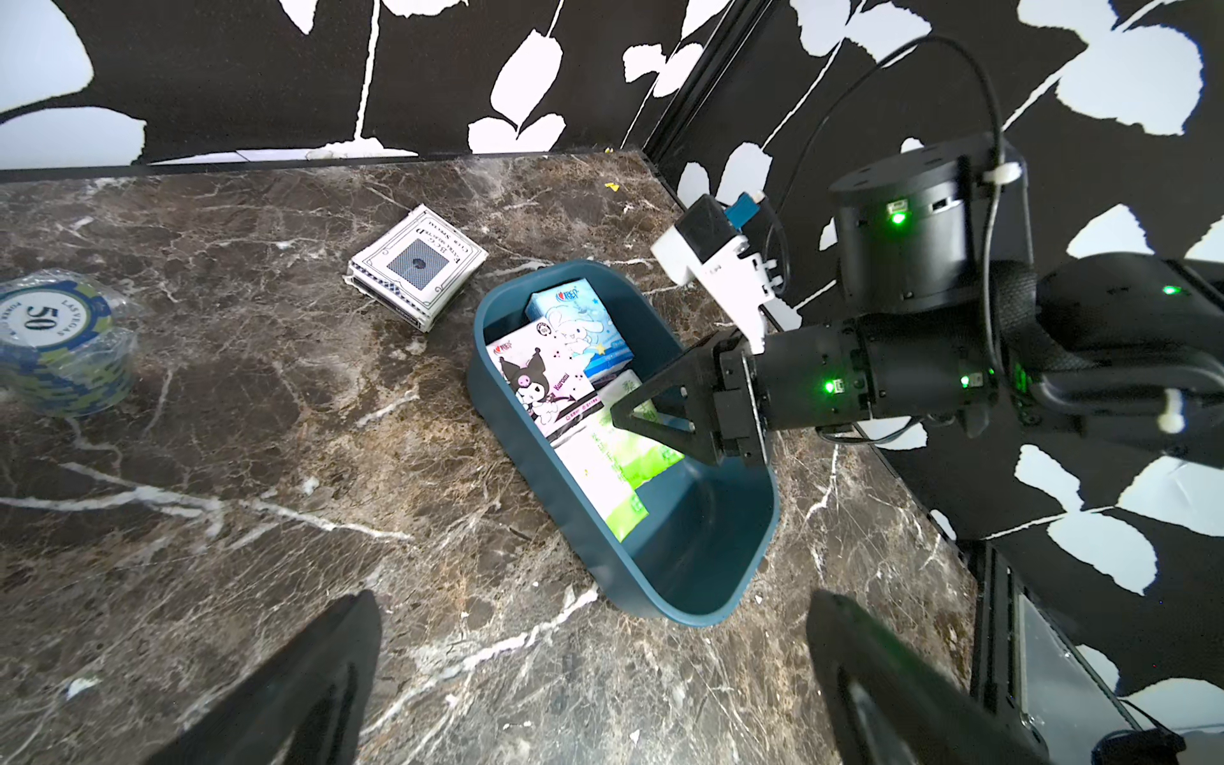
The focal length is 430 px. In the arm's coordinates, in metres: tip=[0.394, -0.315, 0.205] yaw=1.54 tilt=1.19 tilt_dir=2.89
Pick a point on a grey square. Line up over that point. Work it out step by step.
Grey square: pixel (418, 265)
Spot straight below the gripper: (432, 679)
Offset right in the image ≈ -0.073 m
Offset up in the image ≈ 0.240 m
Image right, in the arm's axes = (cos(yaw), sin(yaw)) = (cos(1.54), sin(1.54)) = (0.031, 1.000)
Image up, in the arm's axes = (-sin(yaw), cos(yaw)) = (-1.000, 0.031)
Move = offset right × image right + offset up × image up = -0.073 × (0.031, 1.000) + 0.240 × (-1.000, 0.031) = (-0.242, -0.066) m
Goal = tip + move = (0.394, -0.315) + (-0.242, -0.066) = (0.152, -0.381) m
Length of the move = √((-0.242)² + (-0.066)²) = 0.251 m
Already lined up (within 0.02 m)? 0.251 ≥ 0.02, so no
